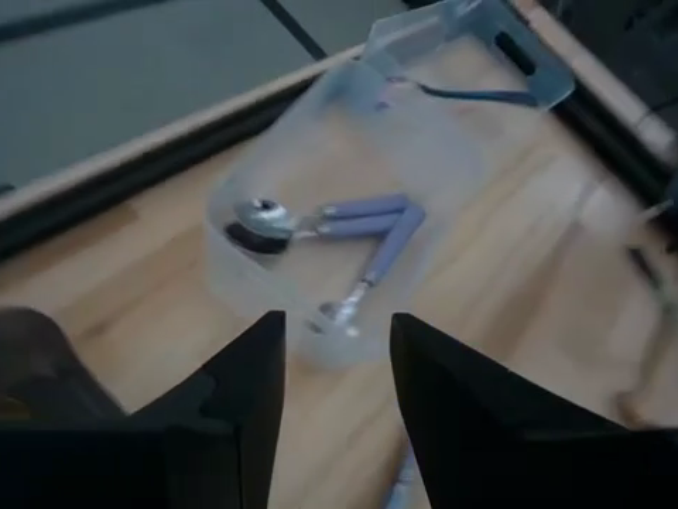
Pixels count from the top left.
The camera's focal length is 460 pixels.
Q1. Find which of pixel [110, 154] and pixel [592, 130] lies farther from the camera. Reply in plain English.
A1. Pixel [592, 130] is more distant.

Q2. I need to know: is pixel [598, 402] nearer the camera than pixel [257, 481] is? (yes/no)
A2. no

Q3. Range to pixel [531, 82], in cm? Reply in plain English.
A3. Estimated at 49.7 cm.

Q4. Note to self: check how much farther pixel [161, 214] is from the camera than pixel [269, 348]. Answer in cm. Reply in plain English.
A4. Around 22.8 cm deeper.

